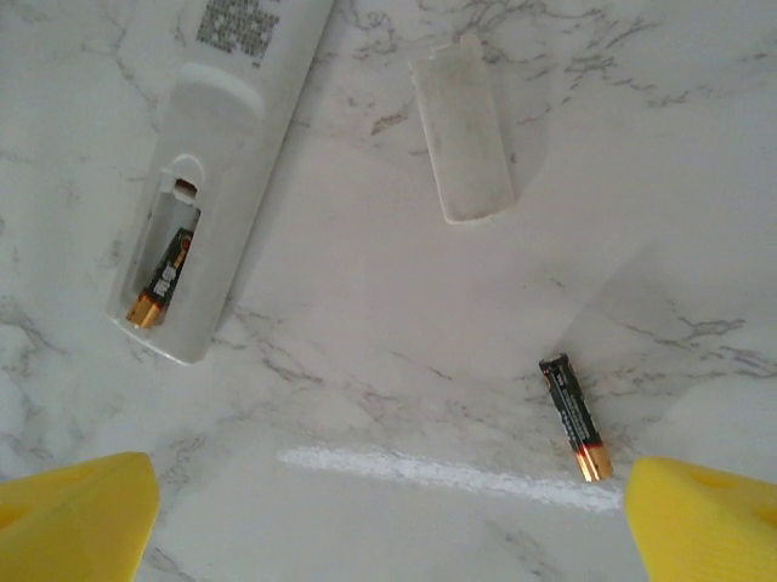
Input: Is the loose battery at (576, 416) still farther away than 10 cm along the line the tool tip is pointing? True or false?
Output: False
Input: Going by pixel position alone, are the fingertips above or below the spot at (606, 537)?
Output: The fingertips appear above the spot at (606, 537) in the frame.
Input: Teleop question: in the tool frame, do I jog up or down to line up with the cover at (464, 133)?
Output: For pointing at the cover at (464, 133), the required vertical shift in the gripper frame is up.
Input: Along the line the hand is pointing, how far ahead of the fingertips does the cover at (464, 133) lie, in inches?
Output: Approx. 4.0 in.
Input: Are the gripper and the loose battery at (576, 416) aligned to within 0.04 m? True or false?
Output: False
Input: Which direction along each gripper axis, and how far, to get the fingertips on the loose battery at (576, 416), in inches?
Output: Move the gripper 2.4 in to the right, 1.2 in down and 2.3 in forward.
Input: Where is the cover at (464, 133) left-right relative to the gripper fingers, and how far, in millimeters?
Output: 24 mm to the right, approximately.
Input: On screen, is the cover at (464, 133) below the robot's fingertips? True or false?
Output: False.
